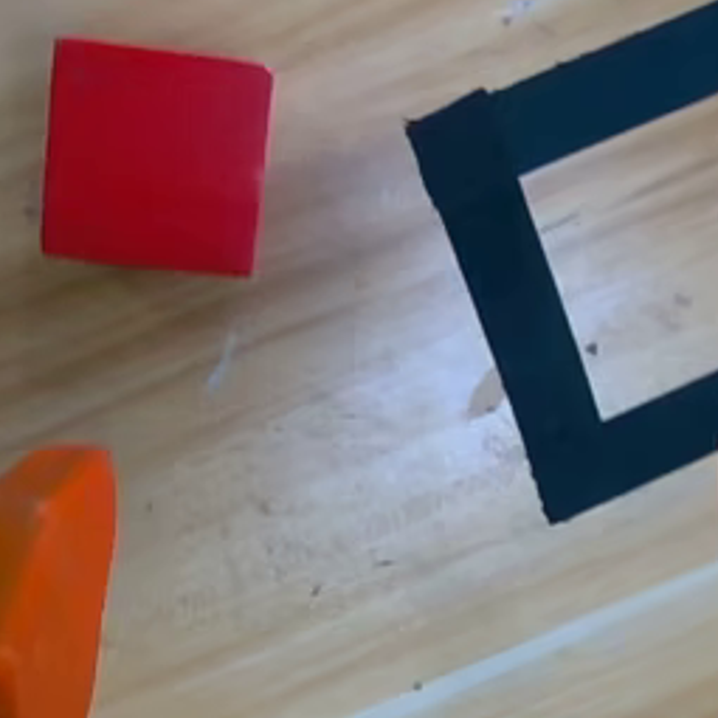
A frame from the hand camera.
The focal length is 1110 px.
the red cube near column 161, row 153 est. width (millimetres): 40
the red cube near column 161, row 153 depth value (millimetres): 204
